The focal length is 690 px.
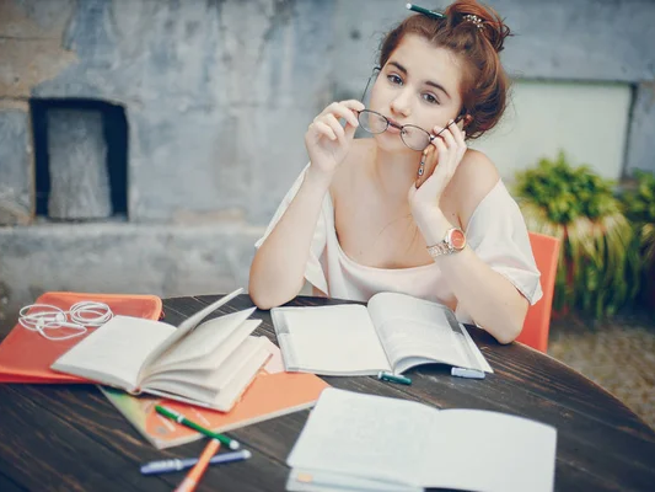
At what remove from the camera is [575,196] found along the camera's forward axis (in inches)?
147

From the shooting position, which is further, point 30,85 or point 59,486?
point 30,85

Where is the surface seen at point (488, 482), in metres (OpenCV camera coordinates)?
(0.26, 0.38, 1.08)

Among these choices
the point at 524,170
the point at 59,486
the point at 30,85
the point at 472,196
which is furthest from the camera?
the point at 524,170

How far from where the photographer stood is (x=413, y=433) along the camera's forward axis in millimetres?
1198

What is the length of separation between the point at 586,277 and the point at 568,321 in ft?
1.04

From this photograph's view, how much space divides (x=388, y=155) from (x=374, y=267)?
0.34 meters

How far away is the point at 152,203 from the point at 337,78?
1184mm

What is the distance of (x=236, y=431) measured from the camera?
4.00 ft

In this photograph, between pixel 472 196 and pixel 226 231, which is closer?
pixel 472 196

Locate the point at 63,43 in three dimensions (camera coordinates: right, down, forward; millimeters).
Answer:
(-1228, -940, 3218)

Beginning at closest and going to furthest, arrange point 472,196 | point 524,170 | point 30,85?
1. point 472,196
2. point 30,85
3. point 524,170

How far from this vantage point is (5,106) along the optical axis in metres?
3.28

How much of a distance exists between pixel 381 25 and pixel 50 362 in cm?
281

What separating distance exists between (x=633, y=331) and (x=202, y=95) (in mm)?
2669

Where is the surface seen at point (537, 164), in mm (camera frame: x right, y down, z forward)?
(1248, -485, 4047)

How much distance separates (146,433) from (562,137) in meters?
3.53

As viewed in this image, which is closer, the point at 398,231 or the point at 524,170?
the point at 398,231

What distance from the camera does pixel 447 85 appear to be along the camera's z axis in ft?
5.92

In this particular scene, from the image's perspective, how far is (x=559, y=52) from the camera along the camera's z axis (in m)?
3.88

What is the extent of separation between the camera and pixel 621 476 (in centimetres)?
116

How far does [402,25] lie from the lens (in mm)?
1941

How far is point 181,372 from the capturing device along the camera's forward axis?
4.20ft
